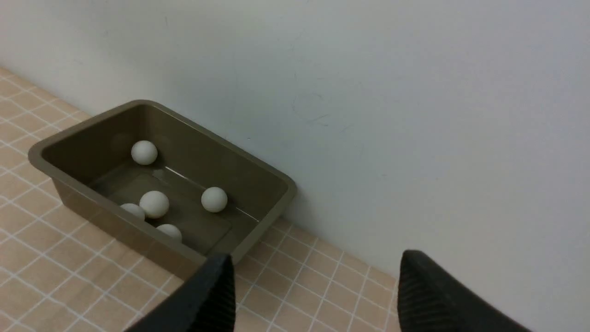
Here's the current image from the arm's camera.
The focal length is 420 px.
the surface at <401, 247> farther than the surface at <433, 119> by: 11.7 centimetres.
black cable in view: NO.
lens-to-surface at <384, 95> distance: 54.9 centimetres.
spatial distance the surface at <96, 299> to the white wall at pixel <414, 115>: 45.4 centimetres.
